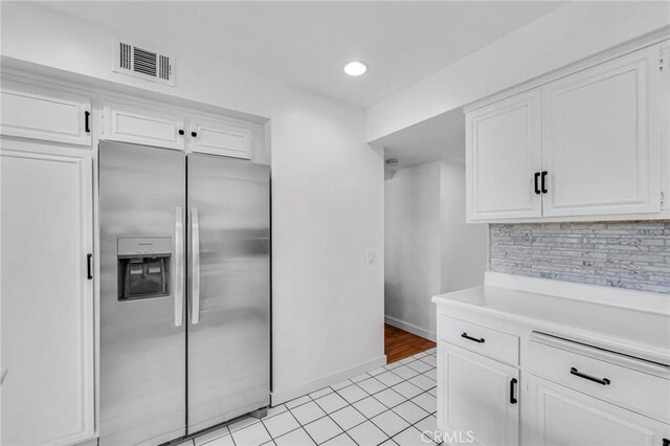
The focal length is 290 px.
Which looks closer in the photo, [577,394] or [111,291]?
[577,394]

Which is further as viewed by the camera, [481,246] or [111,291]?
[481,246]

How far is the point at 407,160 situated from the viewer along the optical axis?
3590 millimetres

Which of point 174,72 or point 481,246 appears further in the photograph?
point 481,246

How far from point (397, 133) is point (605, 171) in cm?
147

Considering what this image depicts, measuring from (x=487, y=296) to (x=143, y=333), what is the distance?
82.2 inches

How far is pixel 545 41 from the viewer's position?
5.29ft

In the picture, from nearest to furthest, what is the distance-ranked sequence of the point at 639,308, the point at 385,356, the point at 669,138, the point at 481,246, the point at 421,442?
the point at 669,138 < the point at 639,308 < the point at 421,442 < the point at 385,356 < the point at 481,246

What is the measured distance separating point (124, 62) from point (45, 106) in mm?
486

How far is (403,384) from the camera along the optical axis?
2559mm

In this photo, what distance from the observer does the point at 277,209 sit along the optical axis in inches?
91.5

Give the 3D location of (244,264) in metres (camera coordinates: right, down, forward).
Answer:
(-0.63, 0.29, 2.04)

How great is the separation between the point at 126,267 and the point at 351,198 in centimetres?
178

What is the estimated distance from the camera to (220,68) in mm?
2096

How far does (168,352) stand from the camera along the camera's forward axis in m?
1.77

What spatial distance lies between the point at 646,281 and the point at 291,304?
7.12ft

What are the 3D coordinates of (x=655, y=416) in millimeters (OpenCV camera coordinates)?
(1177, 709, 1081)

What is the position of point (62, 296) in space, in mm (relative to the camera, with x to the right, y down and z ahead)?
(-1542, 417, 1666)

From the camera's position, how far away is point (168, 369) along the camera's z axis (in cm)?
177

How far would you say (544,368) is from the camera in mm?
1386

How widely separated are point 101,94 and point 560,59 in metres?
2.66

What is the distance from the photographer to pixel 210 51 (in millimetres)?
1984

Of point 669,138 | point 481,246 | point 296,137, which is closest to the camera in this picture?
point 669,138
